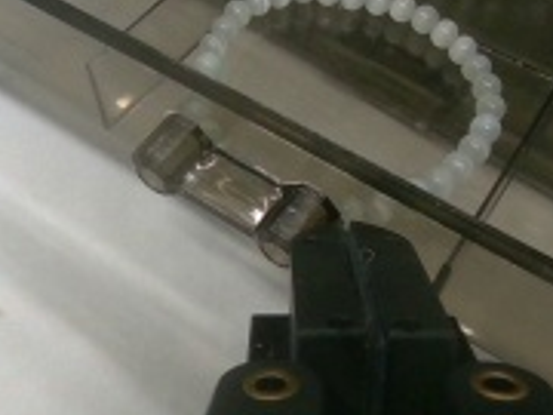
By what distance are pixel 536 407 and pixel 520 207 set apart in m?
0.114

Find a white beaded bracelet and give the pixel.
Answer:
(373, 69)

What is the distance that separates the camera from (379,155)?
7.03 inches

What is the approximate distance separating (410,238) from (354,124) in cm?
9.6

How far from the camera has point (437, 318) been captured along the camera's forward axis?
0.253 ft

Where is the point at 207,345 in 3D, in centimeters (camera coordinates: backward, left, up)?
(-14.3, 1.5, -3.0)

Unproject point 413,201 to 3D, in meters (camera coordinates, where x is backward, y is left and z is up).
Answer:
(-0.089, -0.018, 0.001)

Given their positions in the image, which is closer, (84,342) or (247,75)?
(84,342)

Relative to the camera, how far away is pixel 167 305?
148 millimetres

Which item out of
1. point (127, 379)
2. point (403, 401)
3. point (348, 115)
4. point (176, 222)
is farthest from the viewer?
point (348, 115)

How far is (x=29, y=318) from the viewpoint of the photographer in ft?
0.472

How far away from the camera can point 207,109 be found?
0.099 metres

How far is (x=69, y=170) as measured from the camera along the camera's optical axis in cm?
16.8

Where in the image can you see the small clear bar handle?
(231, 189)

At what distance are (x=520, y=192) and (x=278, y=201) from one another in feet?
0.318

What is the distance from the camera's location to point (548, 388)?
0.069m

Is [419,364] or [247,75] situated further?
[247,75]

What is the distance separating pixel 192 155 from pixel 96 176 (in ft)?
0.229

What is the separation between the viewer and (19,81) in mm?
186
